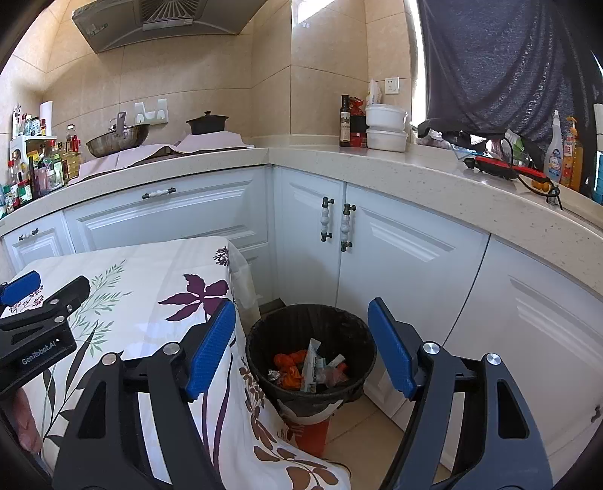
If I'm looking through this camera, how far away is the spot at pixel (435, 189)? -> 30.1cm
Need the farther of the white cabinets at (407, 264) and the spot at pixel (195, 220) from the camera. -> The spot at pixel (195, 220)
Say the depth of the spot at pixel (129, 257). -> 41.3cm
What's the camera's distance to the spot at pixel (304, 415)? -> 34.7cm
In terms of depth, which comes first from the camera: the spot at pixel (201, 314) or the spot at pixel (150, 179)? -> The spot at pixel (201, 314)
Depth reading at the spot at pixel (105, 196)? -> 53.6cm
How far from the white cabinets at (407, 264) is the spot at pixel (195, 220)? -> 67.6cm
